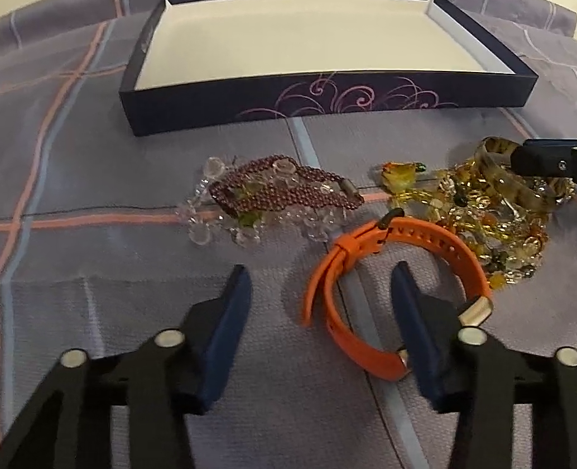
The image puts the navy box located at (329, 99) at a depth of 7.5 inches.
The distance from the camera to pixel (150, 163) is 6.9 inches.
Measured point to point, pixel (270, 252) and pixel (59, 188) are 5.0 inches apart.
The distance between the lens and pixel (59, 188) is 6.4 inches.
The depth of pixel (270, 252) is 5.8 inches.
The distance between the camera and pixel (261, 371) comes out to 4.7 inches.
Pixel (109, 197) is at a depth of 6.3 inches.
